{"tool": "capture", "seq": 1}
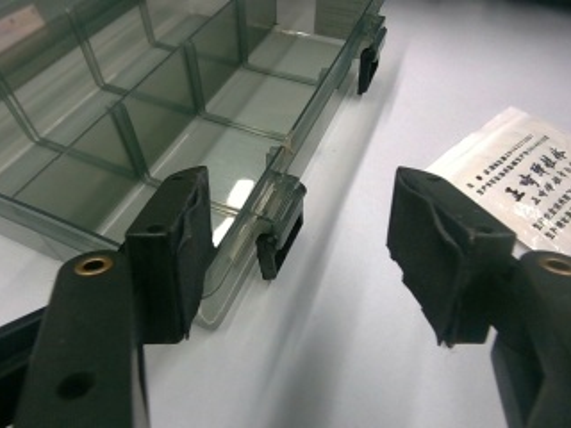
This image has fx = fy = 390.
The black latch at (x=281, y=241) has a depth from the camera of 12.2 centimeters.
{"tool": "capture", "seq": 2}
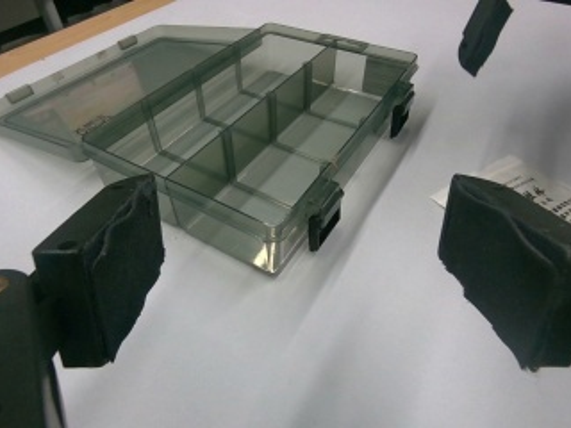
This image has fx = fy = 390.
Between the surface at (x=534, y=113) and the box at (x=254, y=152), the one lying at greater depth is the surface at (x=534, y=113).
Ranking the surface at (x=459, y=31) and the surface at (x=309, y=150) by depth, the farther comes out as the surface at (x=459, y=31).
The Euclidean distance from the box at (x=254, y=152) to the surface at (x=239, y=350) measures 13.3 centimeters.
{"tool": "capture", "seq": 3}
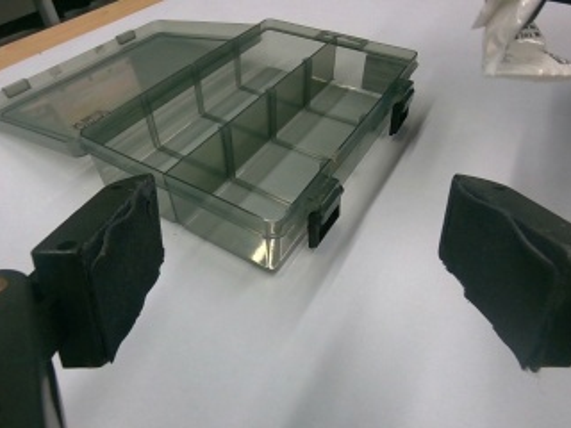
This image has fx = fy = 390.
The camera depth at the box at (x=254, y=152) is 25.9 centimeters.
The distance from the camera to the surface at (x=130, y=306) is 8.4 centimeters.
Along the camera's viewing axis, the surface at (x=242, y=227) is 17.3 centimeters out.
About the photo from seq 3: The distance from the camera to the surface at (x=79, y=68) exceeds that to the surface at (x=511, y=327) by 26.2 centimeters.
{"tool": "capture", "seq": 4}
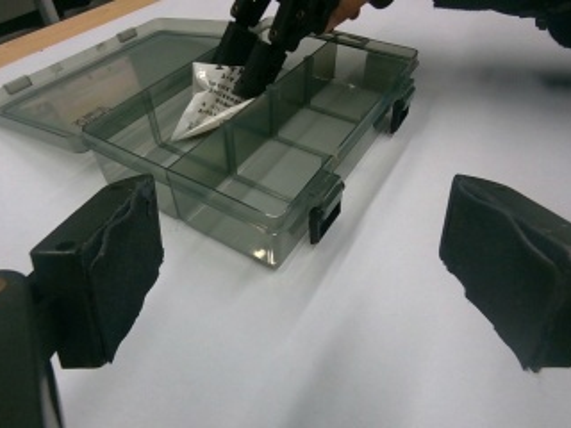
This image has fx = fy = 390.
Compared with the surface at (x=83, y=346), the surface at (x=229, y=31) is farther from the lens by 21.0 centimeters.
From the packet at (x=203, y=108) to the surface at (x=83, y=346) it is 21.8 centimeters.
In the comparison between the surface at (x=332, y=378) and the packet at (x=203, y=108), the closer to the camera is the surface at (x=332, y=378).
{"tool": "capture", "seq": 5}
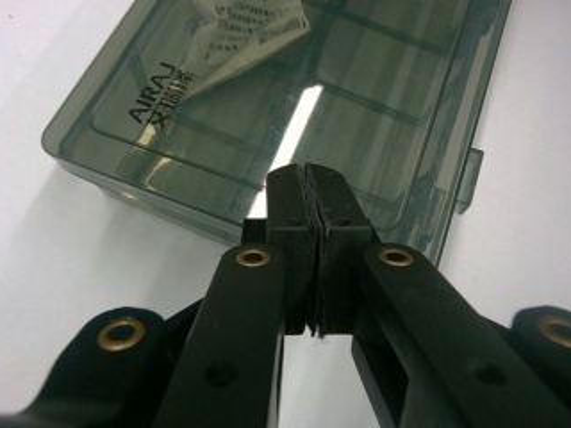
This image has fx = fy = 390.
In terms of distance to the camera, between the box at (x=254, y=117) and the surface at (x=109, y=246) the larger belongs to the box at (x=254, y=117).
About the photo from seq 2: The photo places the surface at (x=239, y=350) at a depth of 17.0 centimeters.
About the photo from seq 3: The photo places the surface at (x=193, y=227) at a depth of 20.8 centimeters.
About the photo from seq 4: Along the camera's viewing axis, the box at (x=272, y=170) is 25.0 centimeters out.
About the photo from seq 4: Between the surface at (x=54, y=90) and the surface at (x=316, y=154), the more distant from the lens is the surface at (x=54, y=90).
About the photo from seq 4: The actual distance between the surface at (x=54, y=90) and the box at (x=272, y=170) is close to 20.5 centimeters.
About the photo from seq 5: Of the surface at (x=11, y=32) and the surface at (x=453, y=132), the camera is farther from the surface at (x=11, y=32).
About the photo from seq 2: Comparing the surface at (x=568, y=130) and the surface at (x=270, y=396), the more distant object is the surface at (x=568, y=130).
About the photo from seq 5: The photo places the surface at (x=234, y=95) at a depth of 19.3 centimeters.
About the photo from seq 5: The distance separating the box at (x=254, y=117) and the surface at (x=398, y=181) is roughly 7.7 centimeters.
